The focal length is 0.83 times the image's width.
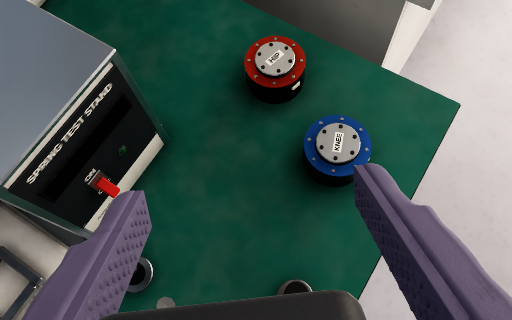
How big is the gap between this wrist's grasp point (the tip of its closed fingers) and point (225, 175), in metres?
0.447

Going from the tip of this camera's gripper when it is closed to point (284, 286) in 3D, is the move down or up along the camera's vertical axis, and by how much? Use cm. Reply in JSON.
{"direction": "down", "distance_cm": 14.7}

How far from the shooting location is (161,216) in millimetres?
596

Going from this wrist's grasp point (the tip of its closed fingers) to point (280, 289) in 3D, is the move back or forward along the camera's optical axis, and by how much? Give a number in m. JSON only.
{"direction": "forward", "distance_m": 0.377}

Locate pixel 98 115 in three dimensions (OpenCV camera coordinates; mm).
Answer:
(-169, -48, 458)

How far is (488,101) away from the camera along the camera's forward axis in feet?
5.131

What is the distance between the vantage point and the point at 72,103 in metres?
0.414

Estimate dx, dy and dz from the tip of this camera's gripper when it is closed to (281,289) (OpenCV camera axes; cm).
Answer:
(3.5, 15.1, 37.7)

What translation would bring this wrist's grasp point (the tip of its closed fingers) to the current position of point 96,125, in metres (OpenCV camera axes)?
(-0.170, -0.052, 0.292)

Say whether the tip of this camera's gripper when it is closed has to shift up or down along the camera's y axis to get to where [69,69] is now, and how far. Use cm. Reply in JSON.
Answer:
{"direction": "up", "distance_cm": 10.4}

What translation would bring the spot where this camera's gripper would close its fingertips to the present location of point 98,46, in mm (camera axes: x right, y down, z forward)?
(-157, -129, 264)

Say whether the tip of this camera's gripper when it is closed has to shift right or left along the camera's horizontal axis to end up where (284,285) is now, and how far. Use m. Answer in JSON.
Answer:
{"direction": "right", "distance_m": 0.039}

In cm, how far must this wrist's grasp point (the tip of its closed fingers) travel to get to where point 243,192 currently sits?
43.5

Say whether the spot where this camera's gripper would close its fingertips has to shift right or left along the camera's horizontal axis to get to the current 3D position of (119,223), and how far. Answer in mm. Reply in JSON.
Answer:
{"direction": "left", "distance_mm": 43}

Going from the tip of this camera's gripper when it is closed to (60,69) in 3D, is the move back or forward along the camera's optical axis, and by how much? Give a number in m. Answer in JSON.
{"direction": "forward", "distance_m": 0.256}

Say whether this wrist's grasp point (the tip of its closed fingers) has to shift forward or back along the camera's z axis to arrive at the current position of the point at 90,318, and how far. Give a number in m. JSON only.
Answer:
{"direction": "back", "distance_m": 0.063}

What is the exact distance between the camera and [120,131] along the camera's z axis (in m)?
0.510
